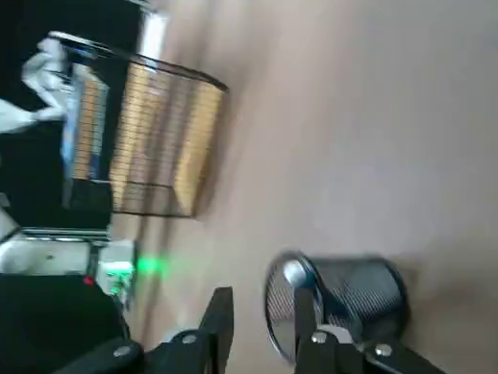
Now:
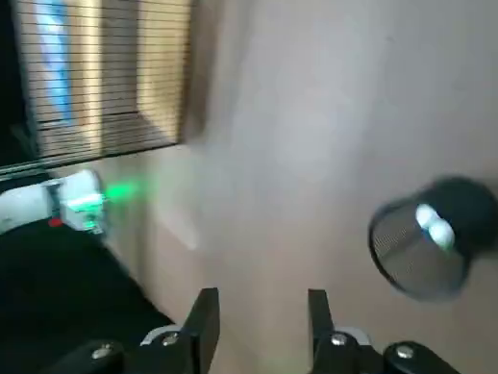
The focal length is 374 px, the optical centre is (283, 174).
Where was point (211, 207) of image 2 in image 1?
[202, 281]
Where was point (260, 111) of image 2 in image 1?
[247, 189]
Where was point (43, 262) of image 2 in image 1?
[64, 318]
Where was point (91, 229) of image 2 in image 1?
[116, 294]
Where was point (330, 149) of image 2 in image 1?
[288, 225]
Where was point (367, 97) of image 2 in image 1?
[317, 177]
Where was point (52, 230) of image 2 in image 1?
[85, 290]
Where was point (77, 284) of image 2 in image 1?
[83, 346]
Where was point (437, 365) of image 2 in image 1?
on the gripper
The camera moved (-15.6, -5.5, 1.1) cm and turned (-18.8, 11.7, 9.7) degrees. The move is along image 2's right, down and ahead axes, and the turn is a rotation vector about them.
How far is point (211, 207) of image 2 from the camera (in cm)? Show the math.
In image 1: (202, 281)
Lens distortion: small
Corrected for the turn = (202, 281) rotated by (18.8, -11.7, -9.7) degrees = (132, 177)
Parallax in x = 132 - 211 = -79 px
Pixels from centre = 132 - 283 = -151 px
Depth = (focal length * move right - pixels from centre * move ahead) / parallax = (374 * (-15.6) - (-151) * 1.1) / (-79) = (-5834.4 - (-166.1)) / (-79) = -5668.3 / (-79) = 71.8 cm
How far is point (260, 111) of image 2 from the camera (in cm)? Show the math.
In image 1: (247, 189)
Lens distortion: small
Corrected for the turn = (247, 189) rotated by (18.8, -11.7, -9.7) degrees = (156, 75)
Parallax in x = 156 - 260 = -104 px
Pixels from centre = 156 - 283 = -127 px
Depth = (focal length * move right - pixels from centre * move ahead) / parallax = (374 * (-15.6) - (-127) * 1.1) / (-104) = (-5834.4 - (-139.7)) / (-104) = -5694.7 / (-104) = 54.8 cm
